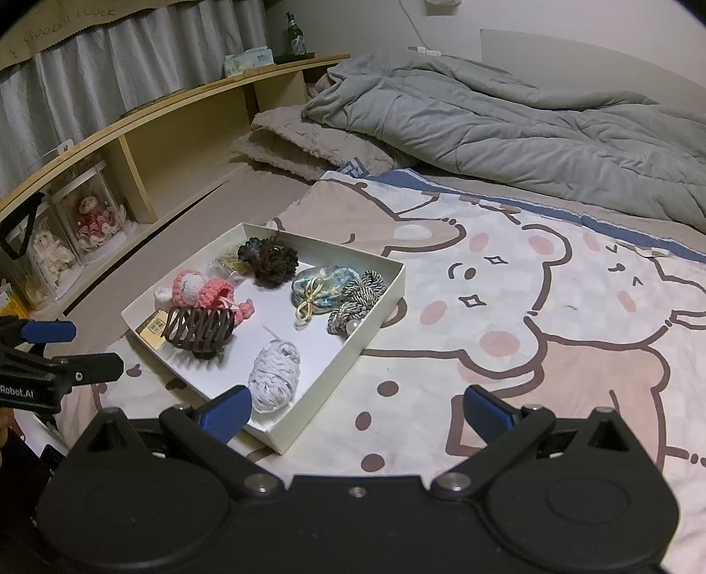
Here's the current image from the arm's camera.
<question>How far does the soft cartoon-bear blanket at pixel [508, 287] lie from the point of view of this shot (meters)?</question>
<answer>0.42 m.</answer>
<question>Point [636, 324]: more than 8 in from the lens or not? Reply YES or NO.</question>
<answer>YES.</answer>
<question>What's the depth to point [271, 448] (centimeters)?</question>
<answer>29 cm.</answer>
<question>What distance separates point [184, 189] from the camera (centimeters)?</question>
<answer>84 cm.</answer>
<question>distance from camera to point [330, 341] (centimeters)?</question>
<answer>39 cm.</answer>
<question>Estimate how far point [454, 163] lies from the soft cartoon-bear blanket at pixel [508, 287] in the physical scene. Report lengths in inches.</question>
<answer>17 in.</answer>
